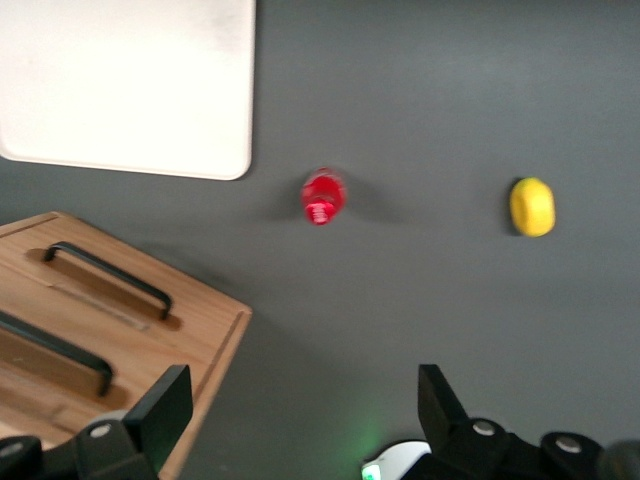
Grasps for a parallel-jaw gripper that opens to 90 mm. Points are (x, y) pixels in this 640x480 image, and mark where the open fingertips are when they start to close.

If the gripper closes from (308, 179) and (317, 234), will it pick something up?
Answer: Yes

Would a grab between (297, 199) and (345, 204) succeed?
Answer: Yes

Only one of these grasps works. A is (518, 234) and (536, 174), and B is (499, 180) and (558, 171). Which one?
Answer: A

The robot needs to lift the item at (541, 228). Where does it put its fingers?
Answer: [[500, 209], [557, 202]]

